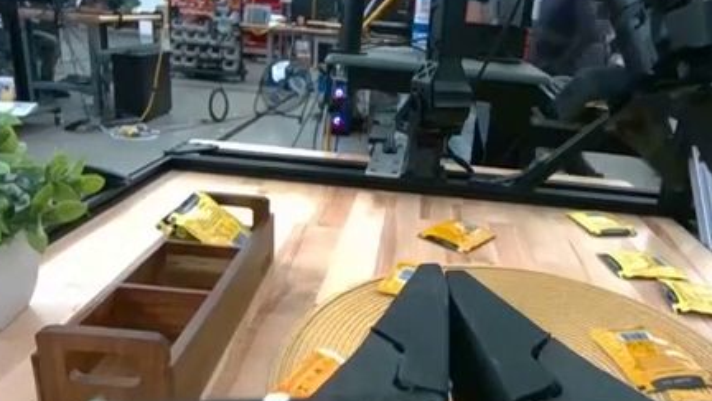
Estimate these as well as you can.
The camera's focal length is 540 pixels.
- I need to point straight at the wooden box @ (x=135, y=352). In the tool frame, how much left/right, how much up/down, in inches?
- 6.4 in to the left, then 5.1 in down
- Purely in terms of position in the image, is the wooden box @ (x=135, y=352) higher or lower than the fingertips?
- lower
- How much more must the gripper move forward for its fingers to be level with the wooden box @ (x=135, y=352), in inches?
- around 6.2 in
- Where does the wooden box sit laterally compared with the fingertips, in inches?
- 6.4 in to the left
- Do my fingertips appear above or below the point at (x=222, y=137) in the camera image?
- below
